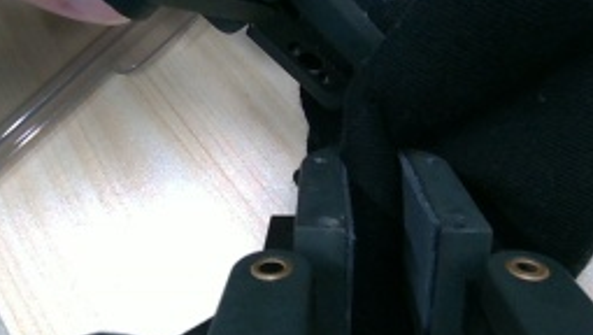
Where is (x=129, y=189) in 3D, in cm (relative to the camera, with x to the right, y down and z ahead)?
(-5.1, 0.7, 15.8)

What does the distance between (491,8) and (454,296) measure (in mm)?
41

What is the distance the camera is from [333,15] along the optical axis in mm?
109

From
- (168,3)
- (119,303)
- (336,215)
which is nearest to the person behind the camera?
(336,215)

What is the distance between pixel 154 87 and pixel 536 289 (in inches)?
5.42

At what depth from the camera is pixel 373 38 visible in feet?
0.374

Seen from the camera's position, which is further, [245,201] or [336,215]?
[245,201]

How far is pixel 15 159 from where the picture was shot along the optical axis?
171 mm

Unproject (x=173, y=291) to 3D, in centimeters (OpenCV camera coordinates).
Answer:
(-3.5, 3.5, 14.5)

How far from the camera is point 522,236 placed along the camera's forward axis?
8.1 cm

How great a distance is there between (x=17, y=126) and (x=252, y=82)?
7.9 centimetres

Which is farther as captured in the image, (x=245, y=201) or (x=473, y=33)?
(x=245, y=201)

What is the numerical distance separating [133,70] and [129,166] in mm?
34

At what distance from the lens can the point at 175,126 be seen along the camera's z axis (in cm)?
16.1

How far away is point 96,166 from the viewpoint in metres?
0.163

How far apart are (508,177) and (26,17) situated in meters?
0.180

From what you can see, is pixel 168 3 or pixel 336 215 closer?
pixel 336 215

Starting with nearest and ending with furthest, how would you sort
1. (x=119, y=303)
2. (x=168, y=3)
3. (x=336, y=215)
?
(x=336, y=215), (x=168, y=3), (x=119, y=303)

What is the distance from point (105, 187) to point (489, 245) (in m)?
0.128

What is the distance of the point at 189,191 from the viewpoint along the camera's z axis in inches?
6.03

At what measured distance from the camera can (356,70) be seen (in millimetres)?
115

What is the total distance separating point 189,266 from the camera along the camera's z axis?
14.6cm

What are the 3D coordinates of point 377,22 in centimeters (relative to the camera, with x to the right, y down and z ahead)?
(1.9, -3.4, 11.7)
